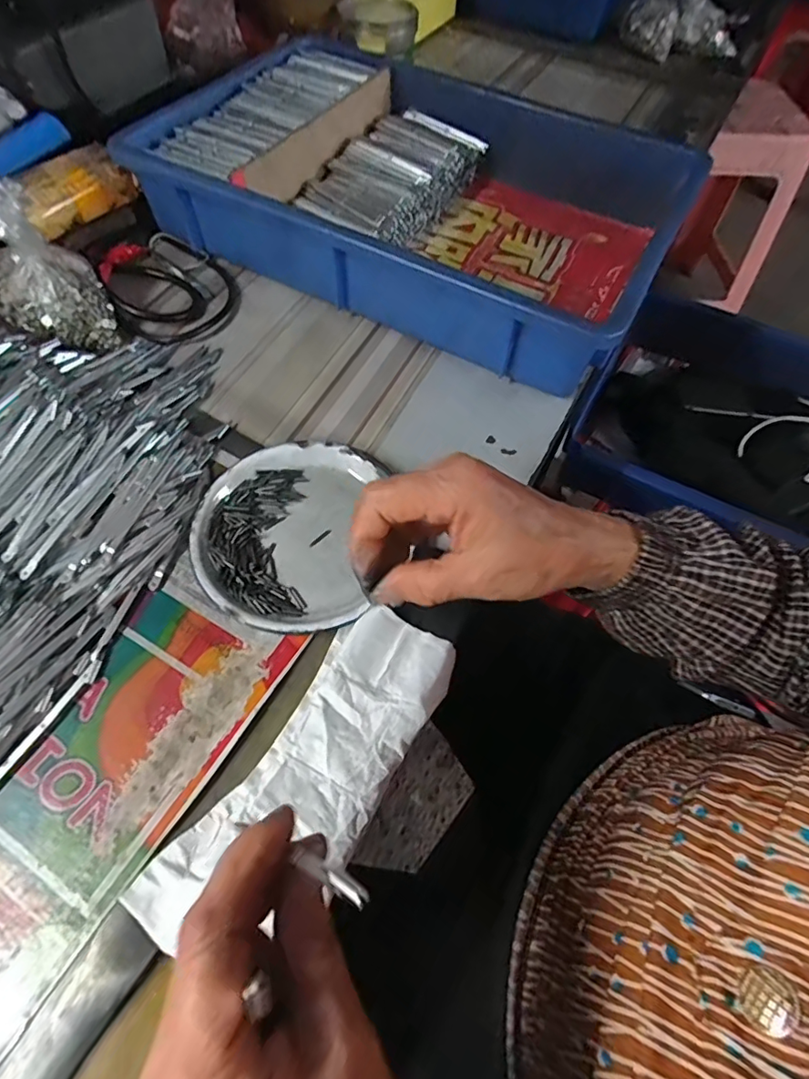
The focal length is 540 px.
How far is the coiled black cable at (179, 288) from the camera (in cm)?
46.6
